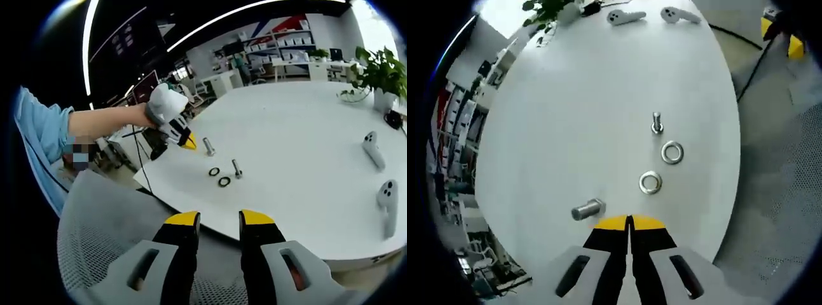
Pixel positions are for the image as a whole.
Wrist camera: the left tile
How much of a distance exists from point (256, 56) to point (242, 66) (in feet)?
5.032

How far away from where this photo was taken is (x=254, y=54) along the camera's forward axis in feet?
12.943

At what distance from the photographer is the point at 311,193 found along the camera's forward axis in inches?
8.72

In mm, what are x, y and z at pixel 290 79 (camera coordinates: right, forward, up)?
(2592, 3486, 2477)

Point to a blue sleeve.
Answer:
(44,130)

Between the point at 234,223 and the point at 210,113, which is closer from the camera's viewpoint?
the point at 234,223

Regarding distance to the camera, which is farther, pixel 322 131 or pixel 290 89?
pixel 290 89

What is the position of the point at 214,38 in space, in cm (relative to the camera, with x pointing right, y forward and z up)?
(5.6, 381.1, 442.9)

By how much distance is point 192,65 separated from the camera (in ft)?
15.524

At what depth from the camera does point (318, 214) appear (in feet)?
0.593

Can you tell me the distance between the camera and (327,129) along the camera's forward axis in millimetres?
331

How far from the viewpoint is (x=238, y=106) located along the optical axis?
0.754m

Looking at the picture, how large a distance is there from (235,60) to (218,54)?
1457mm

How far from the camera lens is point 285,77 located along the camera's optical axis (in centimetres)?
376.3

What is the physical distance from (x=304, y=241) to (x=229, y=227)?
0.509 ft

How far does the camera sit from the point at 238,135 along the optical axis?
20.21 inches

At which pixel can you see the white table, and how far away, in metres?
(306, 153), 0.310 metres

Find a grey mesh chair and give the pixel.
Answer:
[102,235]

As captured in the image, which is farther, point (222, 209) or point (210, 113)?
point (210, 113)

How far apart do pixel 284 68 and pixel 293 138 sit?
492.1 cm
